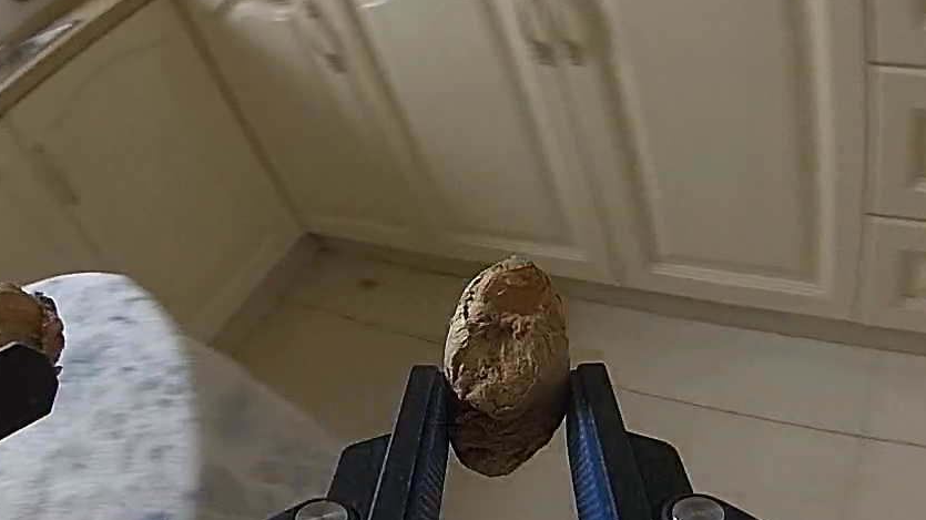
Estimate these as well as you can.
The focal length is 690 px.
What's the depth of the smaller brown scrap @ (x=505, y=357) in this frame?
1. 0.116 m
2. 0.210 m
1. 0.116 m
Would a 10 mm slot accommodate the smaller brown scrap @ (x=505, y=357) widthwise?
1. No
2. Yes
1. No
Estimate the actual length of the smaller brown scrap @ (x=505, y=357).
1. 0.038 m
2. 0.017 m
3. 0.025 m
1. 0.038 m
